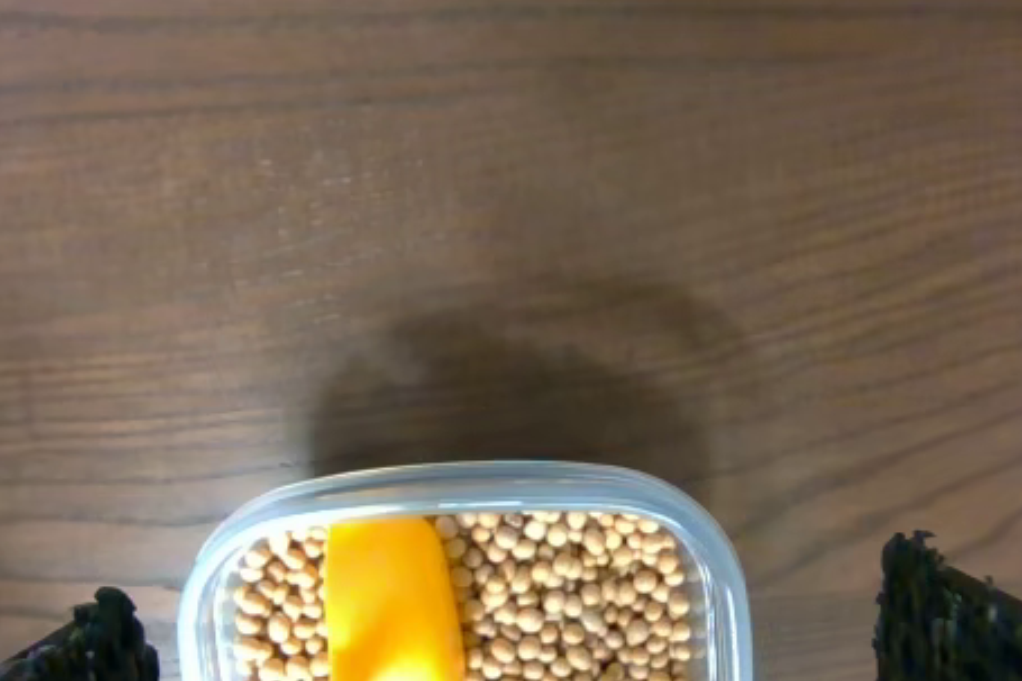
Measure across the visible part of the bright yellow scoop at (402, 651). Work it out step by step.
Physical size ≈ 3.7 cm
Edges: (328, 649), (461, 653)
Size in pixels = √((461 − 328)² + (653 − 649)²) = 133 px
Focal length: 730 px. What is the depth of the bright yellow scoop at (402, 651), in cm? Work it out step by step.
Distance from the camera = focal length × physical size ÷ size in pixels = 730 × 3.7 ÷ 133 = 20.3 cm
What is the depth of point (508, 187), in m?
0.256
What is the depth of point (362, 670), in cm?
18.9
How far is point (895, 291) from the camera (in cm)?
25.6
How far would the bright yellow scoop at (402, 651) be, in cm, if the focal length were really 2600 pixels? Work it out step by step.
Distance from the camera = focal length × physical size ÷ size in pixels = 2600 × 3.7 ÷ 133 = 72.3 cm
